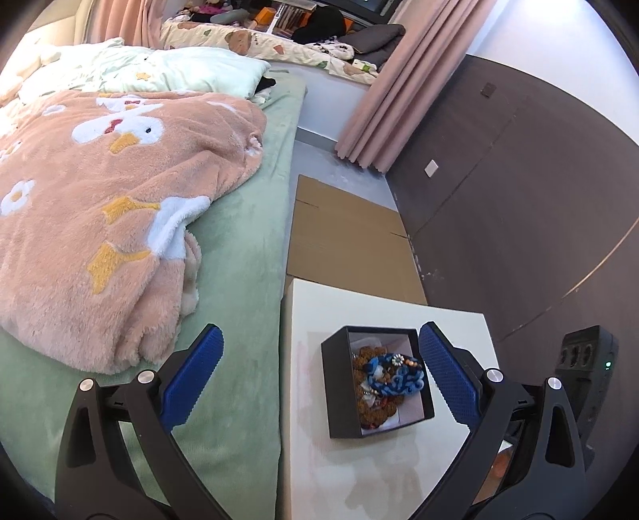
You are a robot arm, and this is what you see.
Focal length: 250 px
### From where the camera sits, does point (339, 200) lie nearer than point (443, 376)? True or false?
false

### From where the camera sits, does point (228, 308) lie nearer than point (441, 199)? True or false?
true

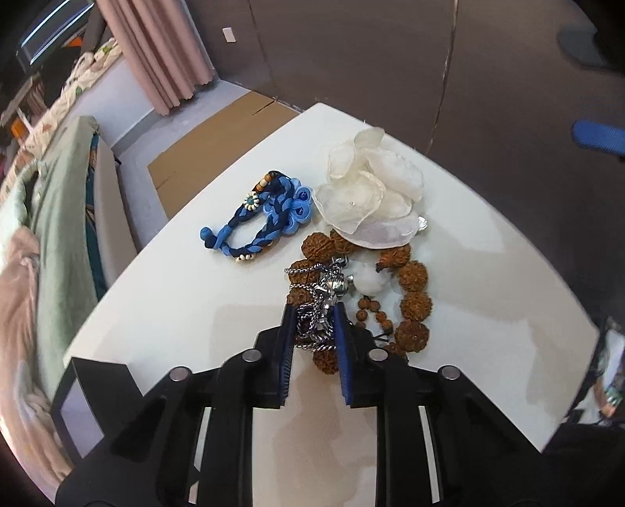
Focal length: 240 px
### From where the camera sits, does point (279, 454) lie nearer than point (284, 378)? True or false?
false

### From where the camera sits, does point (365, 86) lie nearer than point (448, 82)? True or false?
false

